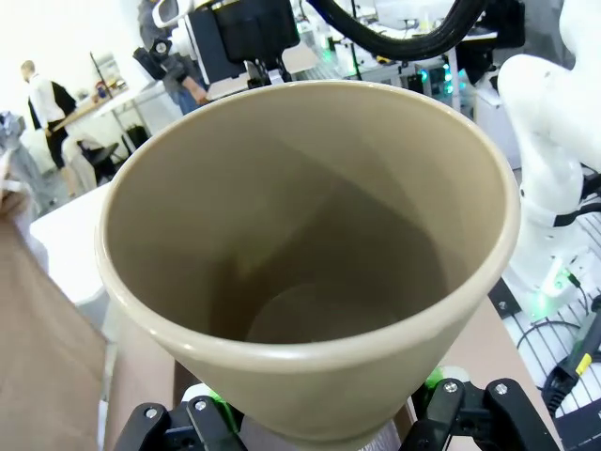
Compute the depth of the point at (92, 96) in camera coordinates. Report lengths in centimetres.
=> Approx. 320.1 cm
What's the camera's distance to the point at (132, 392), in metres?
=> Approx. 0.447 m
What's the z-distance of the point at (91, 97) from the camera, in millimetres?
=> Approx. 3192 mm
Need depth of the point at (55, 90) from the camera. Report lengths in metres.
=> Approx. 3.034 m
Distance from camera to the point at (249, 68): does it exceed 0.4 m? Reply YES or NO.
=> NO
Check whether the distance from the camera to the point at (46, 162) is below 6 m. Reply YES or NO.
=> YES
